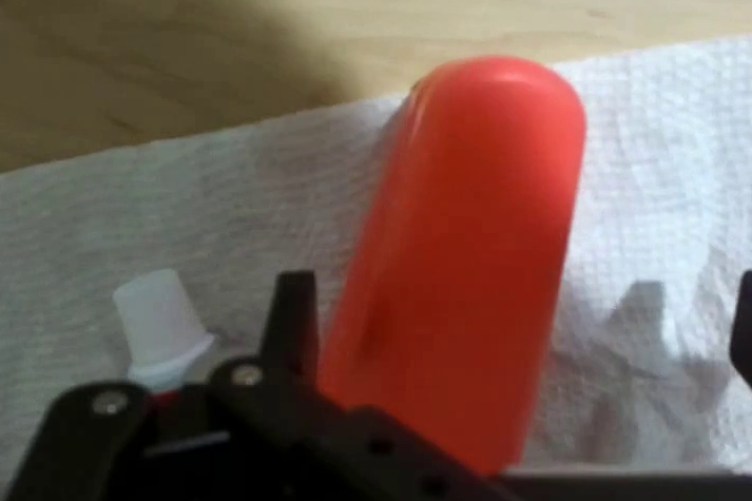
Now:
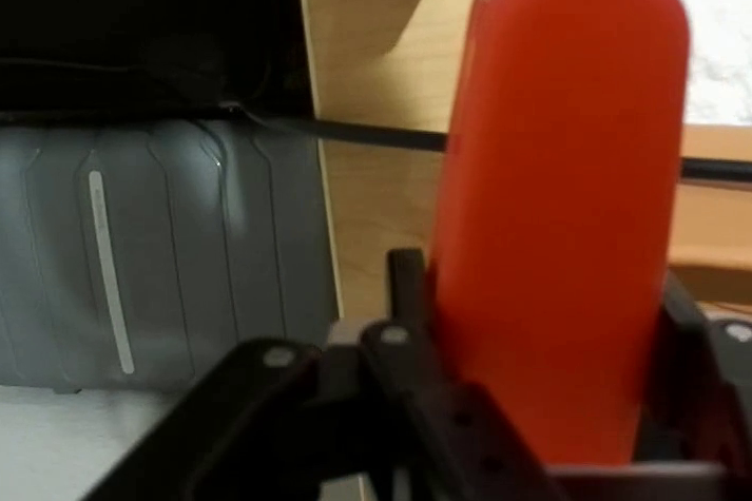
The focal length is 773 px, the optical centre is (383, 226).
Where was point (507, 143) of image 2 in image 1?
moved
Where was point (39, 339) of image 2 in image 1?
out of view
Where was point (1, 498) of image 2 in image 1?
out of view
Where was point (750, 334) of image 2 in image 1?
on the gripper
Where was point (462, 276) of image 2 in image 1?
moved
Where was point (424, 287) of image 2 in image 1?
on the gripper
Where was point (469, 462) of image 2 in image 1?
on the gripper
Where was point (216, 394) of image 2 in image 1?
on the gripper
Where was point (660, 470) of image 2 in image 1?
on the gripper
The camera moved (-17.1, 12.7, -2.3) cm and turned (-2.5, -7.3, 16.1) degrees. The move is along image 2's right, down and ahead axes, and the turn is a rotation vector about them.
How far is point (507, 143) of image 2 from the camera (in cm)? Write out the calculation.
Match in image 1: it moved, so can't triangulate
Depth ≈ 13.6 cm
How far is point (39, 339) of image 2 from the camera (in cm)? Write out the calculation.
Match in image 1: out of view, so can't triangulate
Depth ≈ 96.5 cm
